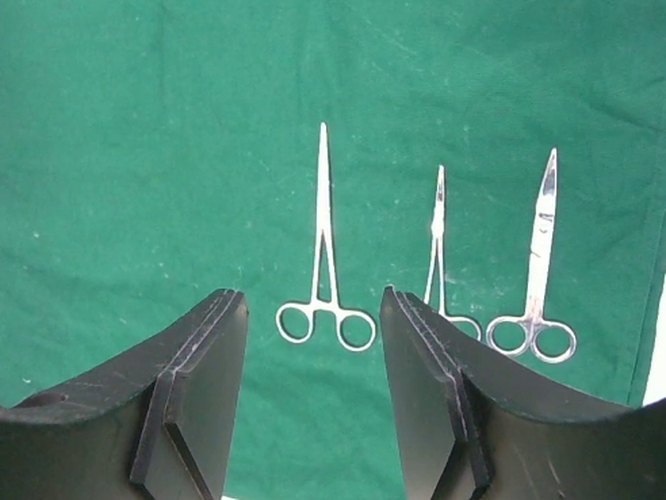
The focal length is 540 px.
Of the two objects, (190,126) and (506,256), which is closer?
(506,256)

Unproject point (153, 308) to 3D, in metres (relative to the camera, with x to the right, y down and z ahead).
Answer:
(-0.143, 0.046, 0.421)

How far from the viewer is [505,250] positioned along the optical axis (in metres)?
0.33

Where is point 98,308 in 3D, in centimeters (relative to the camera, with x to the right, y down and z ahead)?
(-19.5, 4.8, 43.8)

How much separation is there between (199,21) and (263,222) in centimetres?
13.7

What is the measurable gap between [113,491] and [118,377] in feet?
0.09

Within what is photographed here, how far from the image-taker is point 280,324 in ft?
1.28

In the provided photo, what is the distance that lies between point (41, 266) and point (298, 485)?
282 mm

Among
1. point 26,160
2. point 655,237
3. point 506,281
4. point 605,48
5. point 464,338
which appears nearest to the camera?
point 464,338

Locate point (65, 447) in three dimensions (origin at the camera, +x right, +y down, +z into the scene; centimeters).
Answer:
(-2.4, 1.7, 4.7)

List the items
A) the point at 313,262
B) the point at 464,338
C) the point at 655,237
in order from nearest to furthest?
1. the point at 464,338
2. the point at 655,237
3. the point at 313,262

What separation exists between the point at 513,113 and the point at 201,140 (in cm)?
20.0

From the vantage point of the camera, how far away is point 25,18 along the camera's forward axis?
362 millimetres

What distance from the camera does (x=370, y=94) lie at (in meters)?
0.32

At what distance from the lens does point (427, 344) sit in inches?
3.94

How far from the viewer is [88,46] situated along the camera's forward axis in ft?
1.17

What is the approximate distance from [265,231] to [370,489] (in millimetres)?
220

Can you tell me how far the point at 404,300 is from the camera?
0.13 meters

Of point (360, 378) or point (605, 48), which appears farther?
point (360, 378)

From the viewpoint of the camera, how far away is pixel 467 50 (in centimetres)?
29.3

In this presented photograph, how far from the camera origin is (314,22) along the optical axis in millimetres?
310

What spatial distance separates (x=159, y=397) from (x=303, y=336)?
0.32 m

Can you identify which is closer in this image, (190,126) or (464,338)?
(464,338)
